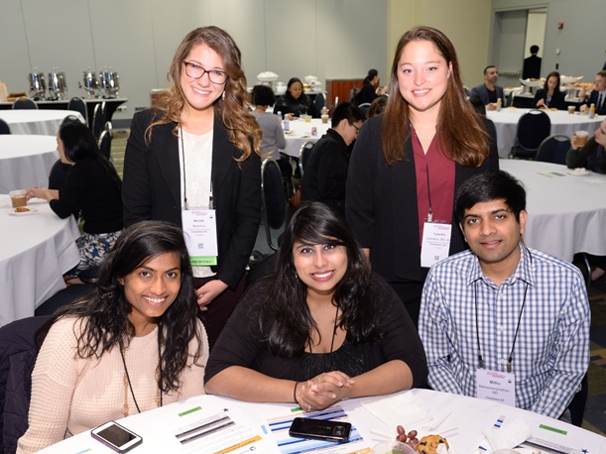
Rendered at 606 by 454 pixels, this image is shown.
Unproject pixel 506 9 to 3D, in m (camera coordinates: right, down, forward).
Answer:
(5.15, -5.52, 14.12)

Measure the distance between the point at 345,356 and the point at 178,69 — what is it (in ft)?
3.88

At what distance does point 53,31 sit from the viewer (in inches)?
458

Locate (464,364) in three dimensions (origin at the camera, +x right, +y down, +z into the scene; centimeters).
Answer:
(55, 46, 188)

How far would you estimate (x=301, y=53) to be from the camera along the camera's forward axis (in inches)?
545

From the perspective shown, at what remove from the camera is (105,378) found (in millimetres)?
1612

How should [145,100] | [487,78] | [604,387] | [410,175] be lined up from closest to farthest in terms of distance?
[410,175]
[604,387]
[487,78]
[145,100]

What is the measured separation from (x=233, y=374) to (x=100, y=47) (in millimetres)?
12061

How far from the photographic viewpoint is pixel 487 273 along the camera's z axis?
72.3 inches

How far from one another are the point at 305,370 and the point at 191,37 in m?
1.23

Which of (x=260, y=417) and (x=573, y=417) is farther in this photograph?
(x=573, y=417)

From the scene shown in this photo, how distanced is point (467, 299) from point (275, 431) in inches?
31.9

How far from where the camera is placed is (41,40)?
11586 millimetres

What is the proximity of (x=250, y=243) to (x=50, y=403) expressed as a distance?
3.15 ft

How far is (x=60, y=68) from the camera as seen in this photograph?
1177 centimetres

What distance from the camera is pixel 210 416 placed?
4.77 ft

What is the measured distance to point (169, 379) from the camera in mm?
1648

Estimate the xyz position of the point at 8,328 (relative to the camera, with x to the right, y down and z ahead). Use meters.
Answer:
(-0.81, 0.28, 1.56)

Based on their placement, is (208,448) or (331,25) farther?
(331,25)

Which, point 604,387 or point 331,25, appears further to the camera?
point 331,25

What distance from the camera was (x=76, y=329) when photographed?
5.21ft

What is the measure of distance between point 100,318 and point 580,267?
3.42 m

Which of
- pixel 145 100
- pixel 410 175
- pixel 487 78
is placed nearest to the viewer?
pixel 410 175
